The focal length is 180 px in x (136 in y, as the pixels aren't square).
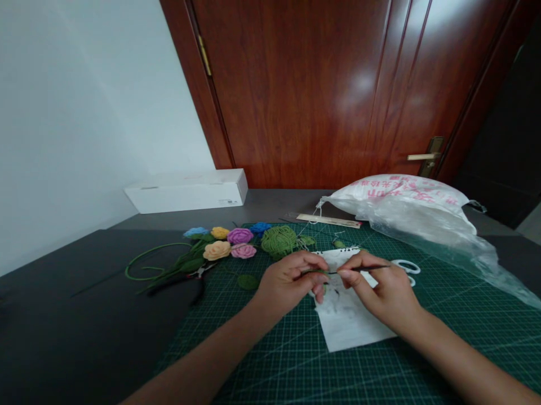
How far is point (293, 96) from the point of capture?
25.00 inches

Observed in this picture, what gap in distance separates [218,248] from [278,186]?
540 millimetres

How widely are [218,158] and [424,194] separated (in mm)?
806

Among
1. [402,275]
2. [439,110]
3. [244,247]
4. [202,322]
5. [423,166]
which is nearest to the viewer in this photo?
[402,275]

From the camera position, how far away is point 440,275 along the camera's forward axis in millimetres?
299

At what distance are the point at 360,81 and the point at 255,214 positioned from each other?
28.26 inches

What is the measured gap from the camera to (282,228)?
44.7 centimetres

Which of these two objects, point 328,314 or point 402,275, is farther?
point 328,314

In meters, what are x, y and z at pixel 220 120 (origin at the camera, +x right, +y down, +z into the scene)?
(-0.193, -0.433, 0.757)

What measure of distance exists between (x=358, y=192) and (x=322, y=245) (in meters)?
0.207

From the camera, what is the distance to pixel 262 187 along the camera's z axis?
0.927 m

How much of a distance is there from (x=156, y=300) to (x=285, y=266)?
0.282 m

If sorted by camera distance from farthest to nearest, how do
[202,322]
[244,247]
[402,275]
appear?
[244,247] > [202,322] > [402,275]

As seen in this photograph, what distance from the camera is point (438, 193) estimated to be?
34.0cm

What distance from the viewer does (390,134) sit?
0.626 metres

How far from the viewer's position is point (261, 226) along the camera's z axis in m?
0.510

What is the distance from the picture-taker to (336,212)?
0.545 m

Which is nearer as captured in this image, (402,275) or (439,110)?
(402,275)

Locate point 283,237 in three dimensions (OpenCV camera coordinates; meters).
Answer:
(0.031, 0.104, 0.401)

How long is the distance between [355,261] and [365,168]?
2.271ft

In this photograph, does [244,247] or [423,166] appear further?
[423,166]

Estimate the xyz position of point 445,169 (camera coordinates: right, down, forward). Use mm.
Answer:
(730, -186, 610)

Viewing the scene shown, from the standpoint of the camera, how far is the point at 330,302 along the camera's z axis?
283mm
